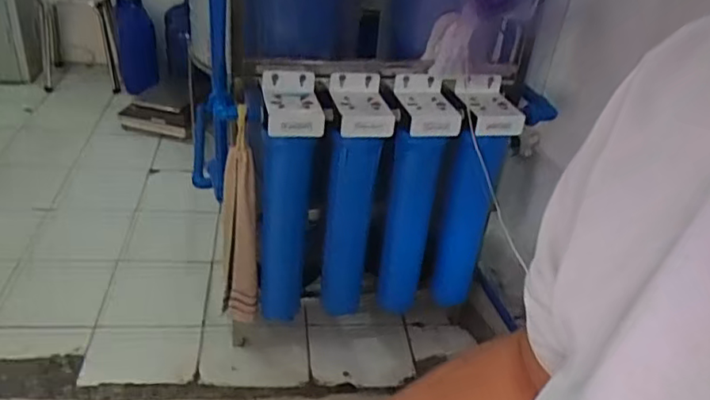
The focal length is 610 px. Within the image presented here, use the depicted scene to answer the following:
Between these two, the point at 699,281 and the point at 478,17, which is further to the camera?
the point at 478,17

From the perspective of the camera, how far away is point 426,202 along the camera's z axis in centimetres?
155.6

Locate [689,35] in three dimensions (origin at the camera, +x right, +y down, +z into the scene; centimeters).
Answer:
(13.0, -6.4, 23.7)

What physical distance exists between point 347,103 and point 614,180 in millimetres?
1111

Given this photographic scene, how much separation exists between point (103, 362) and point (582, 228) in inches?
64.05

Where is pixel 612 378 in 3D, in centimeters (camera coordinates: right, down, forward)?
(8.2, 5.7, 19.2)

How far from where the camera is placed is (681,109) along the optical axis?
22.4cm

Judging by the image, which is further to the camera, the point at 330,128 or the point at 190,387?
the point at 190,387

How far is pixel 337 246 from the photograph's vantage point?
1.655 metres

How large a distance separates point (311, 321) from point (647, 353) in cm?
167.7

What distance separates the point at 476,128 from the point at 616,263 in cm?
115.8

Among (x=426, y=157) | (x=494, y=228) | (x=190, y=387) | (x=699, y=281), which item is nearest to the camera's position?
(x=699, y=281)

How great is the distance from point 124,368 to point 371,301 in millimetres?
706

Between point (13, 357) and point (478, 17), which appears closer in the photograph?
point (478, 17)

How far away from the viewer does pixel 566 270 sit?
243mm

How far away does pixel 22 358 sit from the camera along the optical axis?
1.651 metres

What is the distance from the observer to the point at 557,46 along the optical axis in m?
1.699

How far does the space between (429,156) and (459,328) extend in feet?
2.378

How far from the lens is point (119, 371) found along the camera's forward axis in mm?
1617

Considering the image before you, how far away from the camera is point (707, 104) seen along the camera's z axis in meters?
0.216

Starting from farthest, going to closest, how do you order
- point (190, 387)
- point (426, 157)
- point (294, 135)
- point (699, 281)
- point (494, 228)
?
1. point (494, 228)
2. point (190, 387)
3. point (426, 157)
4. point (294, 135)
5. point (699, 281)

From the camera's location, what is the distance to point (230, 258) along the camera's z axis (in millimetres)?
1500

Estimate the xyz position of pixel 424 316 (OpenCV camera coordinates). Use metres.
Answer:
(0.217, 0.363, 1.898)
